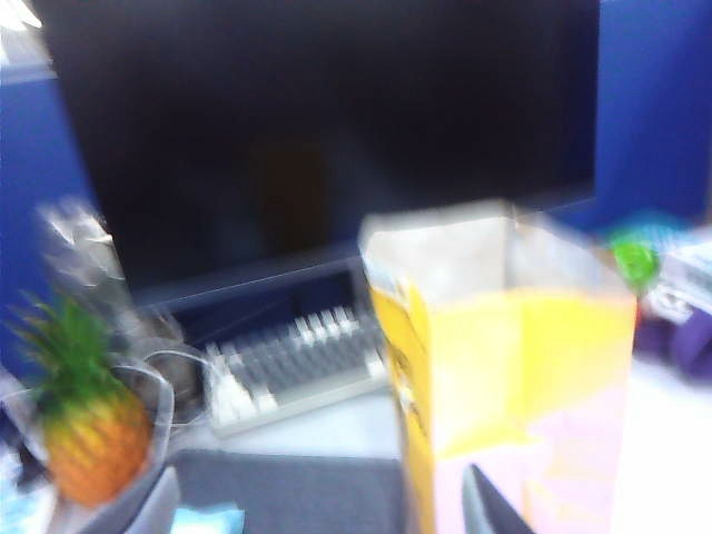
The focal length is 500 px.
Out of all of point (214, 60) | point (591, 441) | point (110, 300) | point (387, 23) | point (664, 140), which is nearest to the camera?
point (591, 441)

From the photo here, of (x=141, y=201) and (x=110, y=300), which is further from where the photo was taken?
(x=110, y=300)

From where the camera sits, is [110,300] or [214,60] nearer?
[214,60]

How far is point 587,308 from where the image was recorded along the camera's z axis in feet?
0.750

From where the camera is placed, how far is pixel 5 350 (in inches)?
27.24

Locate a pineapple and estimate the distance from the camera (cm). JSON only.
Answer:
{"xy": [90, 428], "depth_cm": 50.4}

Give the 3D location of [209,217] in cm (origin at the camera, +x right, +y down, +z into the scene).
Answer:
(-17.3, -5.7, 56.1)

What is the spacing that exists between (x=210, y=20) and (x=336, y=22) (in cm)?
12.7

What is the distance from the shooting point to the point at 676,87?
844 mm

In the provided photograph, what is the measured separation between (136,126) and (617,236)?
78.0cm

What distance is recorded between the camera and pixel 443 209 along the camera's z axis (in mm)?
649

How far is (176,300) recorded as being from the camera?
58.0 centimetres

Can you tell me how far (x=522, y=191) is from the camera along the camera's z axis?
67.7 cm

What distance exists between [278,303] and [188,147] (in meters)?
0.313

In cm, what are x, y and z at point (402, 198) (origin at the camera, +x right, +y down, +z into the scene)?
(4.6, -8.7, 62.6)

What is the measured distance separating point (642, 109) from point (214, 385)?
2.613ft

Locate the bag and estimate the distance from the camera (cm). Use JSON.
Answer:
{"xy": [523, 357], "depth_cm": 24.2}

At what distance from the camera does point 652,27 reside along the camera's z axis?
79.2 centimetres

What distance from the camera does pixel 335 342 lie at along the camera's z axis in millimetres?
706
